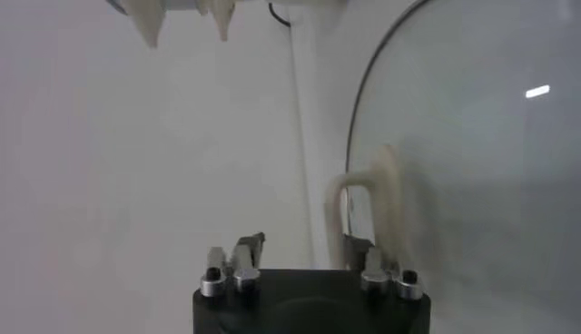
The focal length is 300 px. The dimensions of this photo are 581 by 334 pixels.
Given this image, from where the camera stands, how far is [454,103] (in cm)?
17.0

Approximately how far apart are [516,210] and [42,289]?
650 mm

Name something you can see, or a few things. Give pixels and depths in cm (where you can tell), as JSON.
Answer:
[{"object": "cover", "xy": [472, 162], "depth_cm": 16.1}, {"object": "handle", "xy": [388, 196]}]

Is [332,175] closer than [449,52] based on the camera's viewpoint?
No

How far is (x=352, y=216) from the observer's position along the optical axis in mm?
344

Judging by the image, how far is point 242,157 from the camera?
1.843 feet

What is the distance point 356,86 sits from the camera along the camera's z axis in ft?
0.97

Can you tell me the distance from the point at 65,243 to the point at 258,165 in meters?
0.35

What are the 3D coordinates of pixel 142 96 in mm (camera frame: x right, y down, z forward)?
(-272, -131, 542)

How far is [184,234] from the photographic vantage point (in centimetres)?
53.2

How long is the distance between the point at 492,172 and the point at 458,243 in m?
0.05

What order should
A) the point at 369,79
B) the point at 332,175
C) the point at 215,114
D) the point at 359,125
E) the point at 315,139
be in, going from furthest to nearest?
the point at 215,114, the point at 315,139, the point at 332,175, the point at 359,125, the point at 369,79

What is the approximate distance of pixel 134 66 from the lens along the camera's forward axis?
54.5cm

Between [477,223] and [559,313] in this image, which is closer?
[559,313]

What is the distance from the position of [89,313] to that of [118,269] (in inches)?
3.26

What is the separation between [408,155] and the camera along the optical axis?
0.726 feet

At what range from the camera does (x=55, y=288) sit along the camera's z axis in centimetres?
49.1

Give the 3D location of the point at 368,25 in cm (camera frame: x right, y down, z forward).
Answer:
(6.6, -12.4, 25.9)
